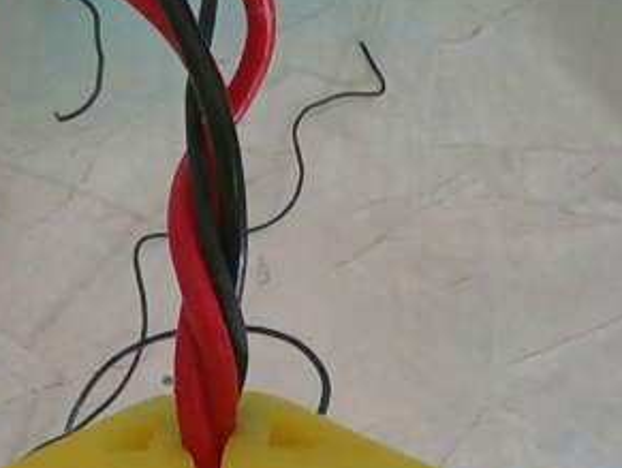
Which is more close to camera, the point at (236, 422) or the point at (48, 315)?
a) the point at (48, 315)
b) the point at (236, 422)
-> b
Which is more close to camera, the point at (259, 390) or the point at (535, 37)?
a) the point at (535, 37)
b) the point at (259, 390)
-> b
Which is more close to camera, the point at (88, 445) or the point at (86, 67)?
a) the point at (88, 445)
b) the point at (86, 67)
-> a
